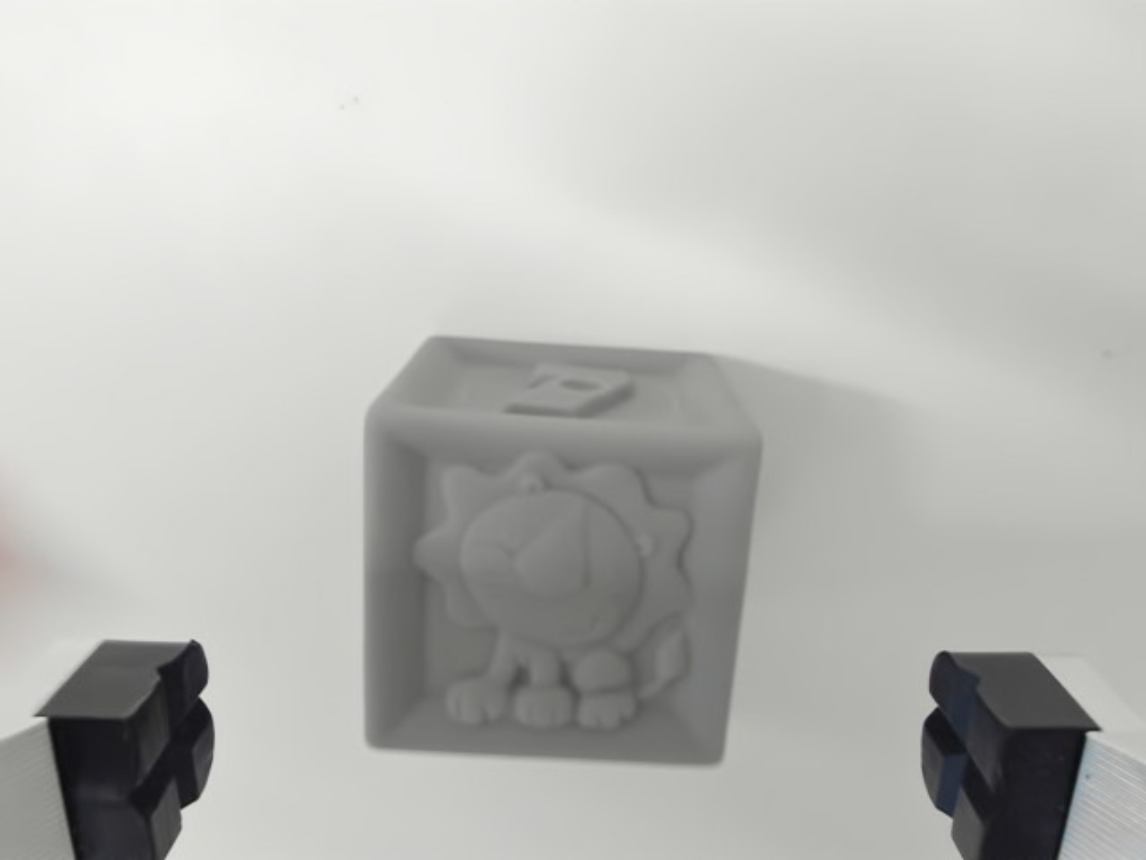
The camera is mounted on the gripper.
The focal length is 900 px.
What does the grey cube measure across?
5.4 cm
